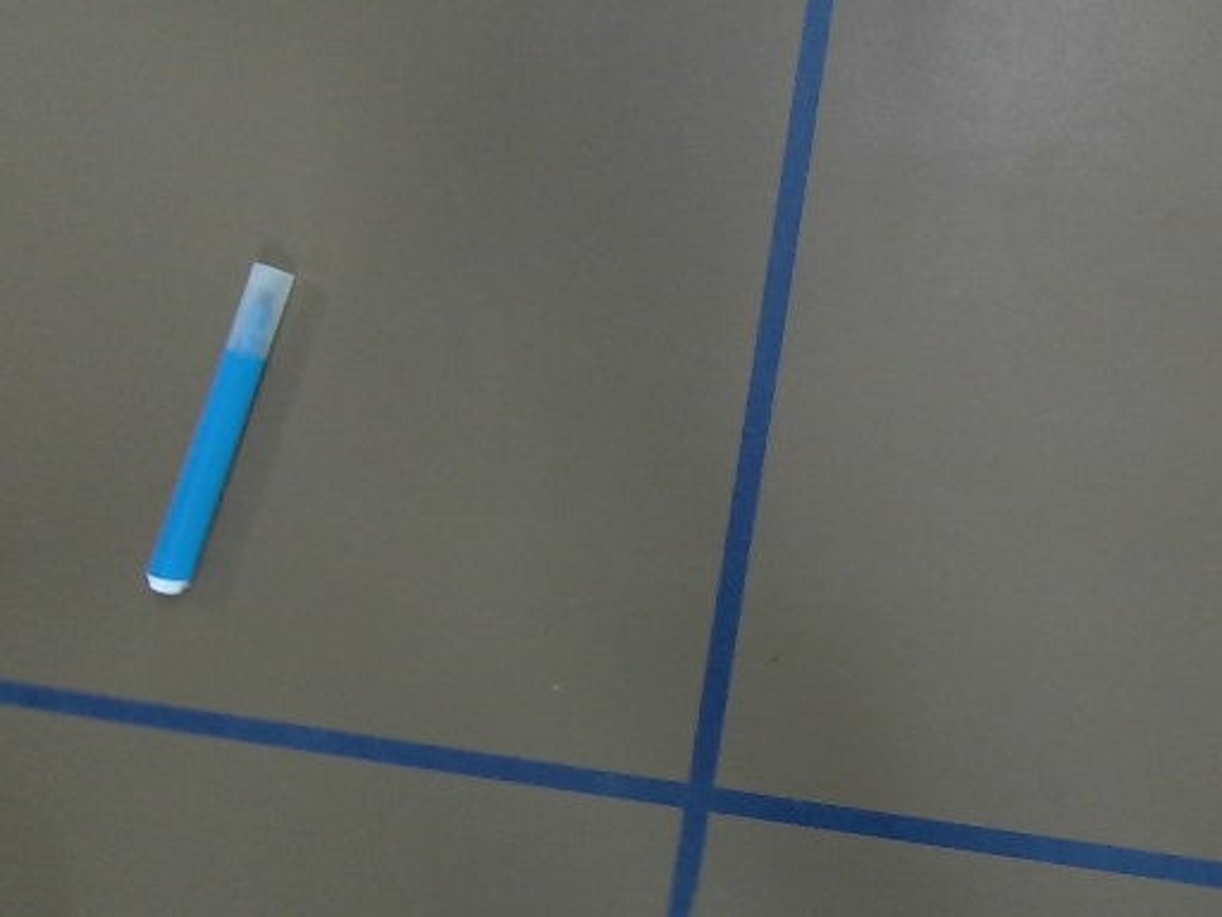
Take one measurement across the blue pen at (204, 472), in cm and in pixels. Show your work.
Real size ≈ 13.2 cm
Opposite edges: (163, 594), (274, 268)
Apparent size = sqrt((274 - 163)^2 + (594 - 268)^2) = 344 px
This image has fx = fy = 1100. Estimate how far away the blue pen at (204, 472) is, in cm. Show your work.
Depth = focal length * real size / apparent size = 1100 * 13.2 / 344 = 42.2 cm
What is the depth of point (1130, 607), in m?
0.409
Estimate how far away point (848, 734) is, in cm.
41.7
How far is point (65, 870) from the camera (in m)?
0.437
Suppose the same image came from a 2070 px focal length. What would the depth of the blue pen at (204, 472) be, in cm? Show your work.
Depth = focal length * real size / apparent size = 2070 * 13.2 / 344 = 79.4 cm
